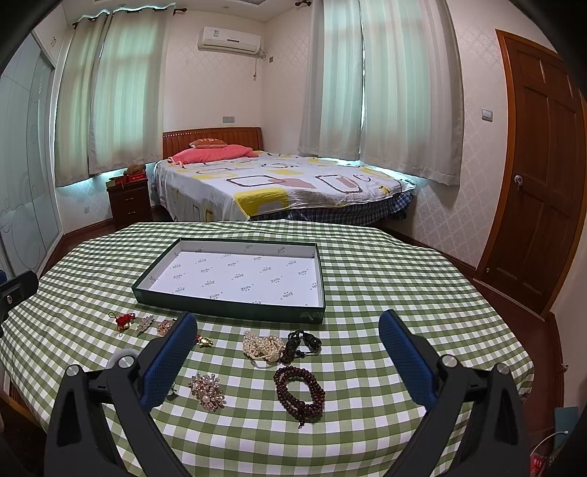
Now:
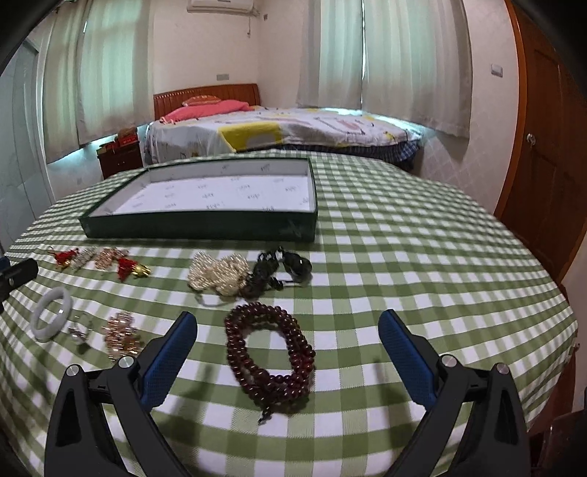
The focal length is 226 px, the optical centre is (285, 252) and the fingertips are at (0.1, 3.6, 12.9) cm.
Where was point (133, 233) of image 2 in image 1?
[185, 308]
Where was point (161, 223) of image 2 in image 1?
[210, 305]
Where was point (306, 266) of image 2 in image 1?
[318, 343]
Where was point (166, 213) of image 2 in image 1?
[215, 301]
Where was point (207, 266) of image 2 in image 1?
[257, 343]
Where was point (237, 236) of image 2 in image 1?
[269, 319]
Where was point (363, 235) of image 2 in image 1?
[354, 316]
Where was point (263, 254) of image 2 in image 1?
[291, 334]
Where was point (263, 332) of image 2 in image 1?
[295, 382]
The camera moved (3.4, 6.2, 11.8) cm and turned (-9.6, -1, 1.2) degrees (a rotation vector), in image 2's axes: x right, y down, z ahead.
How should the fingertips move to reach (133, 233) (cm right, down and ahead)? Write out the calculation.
In image 1: (185, 308)
Lens distortion: too large to triangulate
Depth by eye ~ 23.0 cm
Right of the camera ~ -18.7 cm
Down from the camera ~ -2.3 cm
From the fingertips = (right, down, depth) - fingertips = (-18.7, -2.3, 23.0) - (0.1, 3.6, 12.9) = (-18.8, -5.9, 10.1) cm
If I closed now, would that point be between the fingertips? no
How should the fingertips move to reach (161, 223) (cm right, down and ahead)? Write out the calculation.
In image 1: (210, 305)
Lens distortion: too large to triangulate
Depth by eye ~ 21.8 cm
Right of the camera ~ -13.6 cm
Down from the camera ~ -3.1 cm
From the fingertips = (right, down, depth) - fingertips = (-13.6, -3.1, 21.8) - (0.1, 3.6, 12.9) = (-13.7, -6.7, 8.9) cm
If I closed now, would that point be between the fingertips? no
